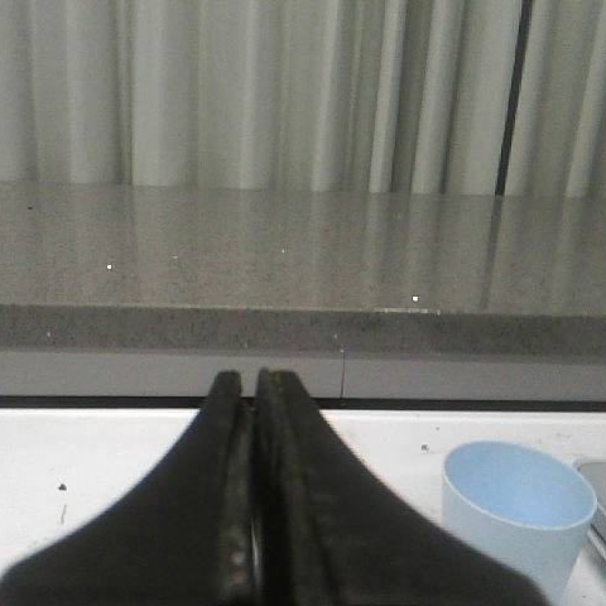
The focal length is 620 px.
Operator: which direction should the robot hand go, and how much, to face the cup straight on
Measure in millimeters. A rough figure will do.
Robot: right by 153, down by 178
Operator: Along the gripper's pointing direction, how far is the fingertip plane from the cup, in millimeters? A rough figure will do.
Robot: 195
